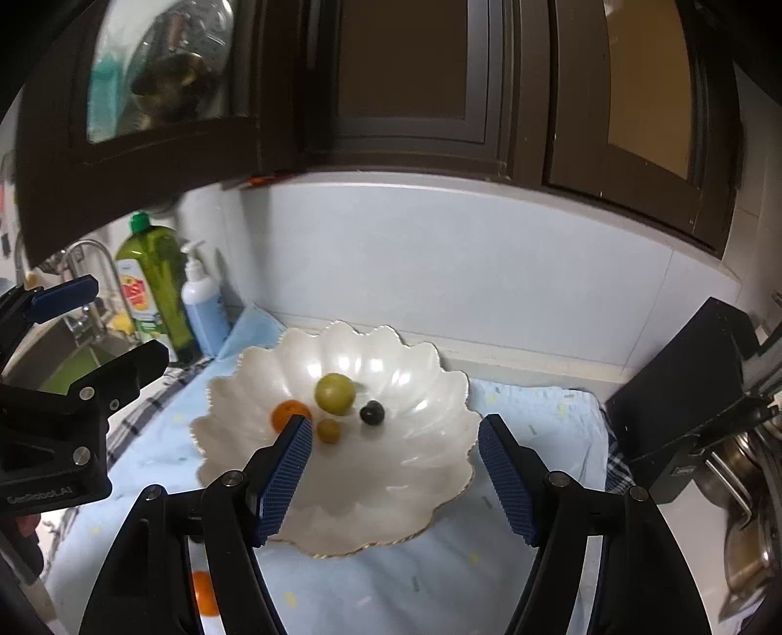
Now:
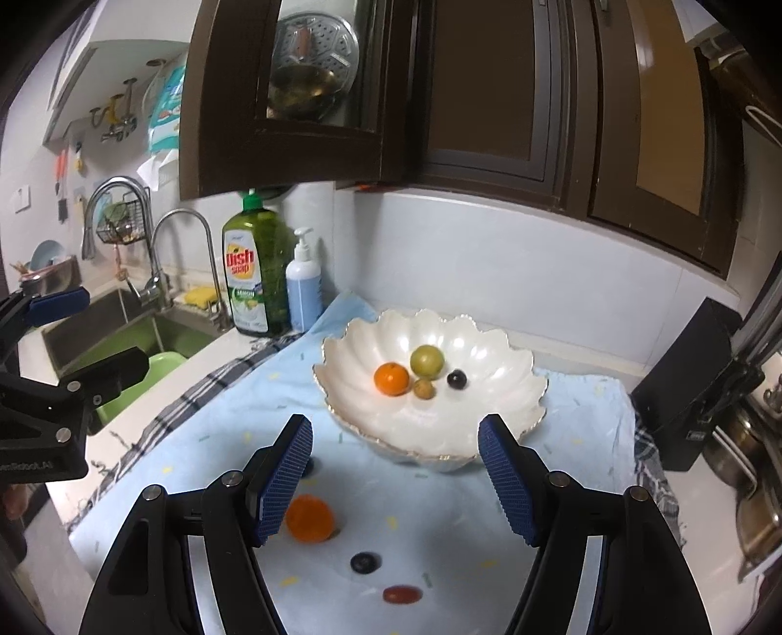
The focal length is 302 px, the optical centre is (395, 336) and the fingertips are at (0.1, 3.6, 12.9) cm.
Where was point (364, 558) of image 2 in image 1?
out of view
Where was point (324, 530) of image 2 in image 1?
[216, 607]
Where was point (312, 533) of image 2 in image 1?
[206, 609]
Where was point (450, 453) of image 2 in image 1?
[360, 513]
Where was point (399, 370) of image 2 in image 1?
[298, 409]
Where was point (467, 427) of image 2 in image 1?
[383, 477]
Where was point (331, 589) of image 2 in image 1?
out of view
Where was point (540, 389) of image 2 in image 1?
[472, 435]
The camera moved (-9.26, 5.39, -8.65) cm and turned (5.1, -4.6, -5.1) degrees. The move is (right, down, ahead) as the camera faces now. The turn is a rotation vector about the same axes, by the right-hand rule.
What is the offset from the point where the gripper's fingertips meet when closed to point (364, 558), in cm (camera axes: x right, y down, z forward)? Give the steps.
Match in image 1: out of view, so can't triangulate
Estimated depth ~ 19.9 cm
Right of the camera ~ -2.6 cm
Down from the camera ~ 18.4 cm
Offset = (right, down, depth) - fingertips = (-2.6, 18.4, 19.9) - (0.1, 3.6, 12.9) = (-2.7, 14.8, 7.0) cm
Would closing now pinch that exact spot? no
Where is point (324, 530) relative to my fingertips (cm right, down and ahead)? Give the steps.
Match in image 1: (216, 607)
Lens distortion: too large to triangulate
Estimated depth ~ 20.9 cm
Right of the camera ~ -5.9 cm
Down from the camera ~ 16.2 cm
Offset = (right, down, depth) - fingertips = (-5.9, 16.2, 20.9) - (0.1, 3.6, 12.9) = (-6.0, 12.6, 8.0) cm
Would closing now pinch that exact spot? no
